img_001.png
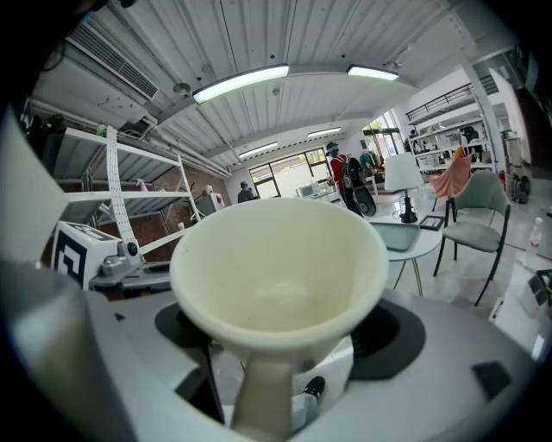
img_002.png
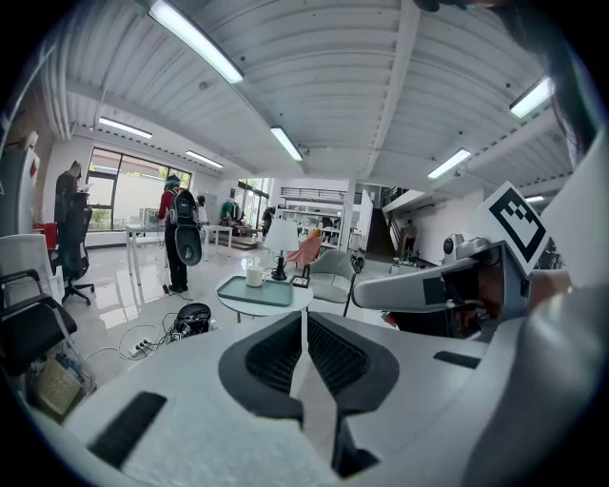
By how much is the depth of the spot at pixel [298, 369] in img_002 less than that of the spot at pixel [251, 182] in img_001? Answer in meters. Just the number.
4.00

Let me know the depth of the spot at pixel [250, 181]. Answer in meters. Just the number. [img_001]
4.89

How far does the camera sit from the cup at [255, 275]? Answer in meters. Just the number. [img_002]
0.67

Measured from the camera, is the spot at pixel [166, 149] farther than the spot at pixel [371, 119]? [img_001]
No

